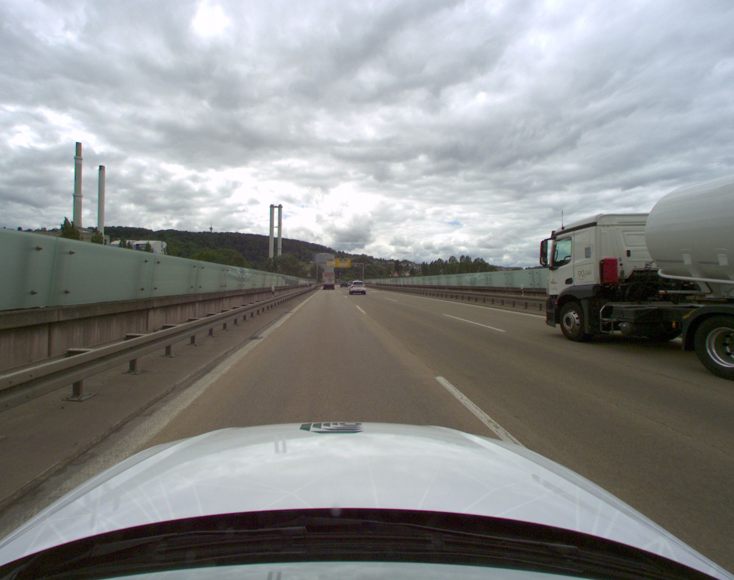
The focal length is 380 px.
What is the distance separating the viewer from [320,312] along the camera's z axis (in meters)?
19.1

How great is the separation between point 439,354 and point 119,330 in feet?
21.1

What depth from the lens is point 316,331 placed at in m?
11.8

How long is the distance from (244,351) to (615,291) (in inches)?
348

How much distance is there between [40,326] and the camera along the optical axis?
15.9ft

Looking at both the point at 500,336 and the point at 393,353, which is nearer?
the point at 393,353

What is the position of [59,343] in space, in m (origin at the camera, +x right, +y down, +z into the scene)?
(-4.67, 0.80, 5.24)

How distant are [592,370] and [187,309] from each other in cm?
963

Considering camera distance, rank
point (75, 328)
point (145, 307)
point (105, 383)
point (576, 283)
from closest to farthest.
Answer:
point (105, 383) → point (75, 328) → point (145, 307) → point (576, 283)

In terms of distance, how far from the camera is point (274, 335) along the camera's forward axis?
425 inches

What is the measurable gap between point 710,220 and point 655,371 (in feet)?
8.62

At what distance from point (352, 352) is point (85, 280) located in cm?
519

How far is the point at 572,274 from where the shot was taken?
10.2 meters

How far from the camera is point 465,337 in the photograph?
1066 centimetres

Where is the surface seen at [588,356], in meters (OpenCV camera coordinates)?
(4.31, 1.29, 8.03)

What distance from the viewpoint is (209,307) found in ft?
40.3

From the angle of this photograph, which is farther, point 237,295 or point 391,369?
point 237,295

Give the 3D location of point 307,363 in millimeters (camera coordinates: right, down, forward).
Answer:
(-1161, 1361, 7067)

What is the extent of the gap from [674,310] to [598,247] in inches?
77.6

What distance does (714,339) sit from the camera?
21.8 ft

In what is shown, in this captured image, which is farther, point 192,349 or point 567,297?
point 567,297

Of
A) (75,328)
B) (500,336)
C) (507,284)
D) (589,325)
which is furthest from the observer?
(507,284)

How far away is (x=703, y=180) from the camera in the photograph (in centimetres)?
766
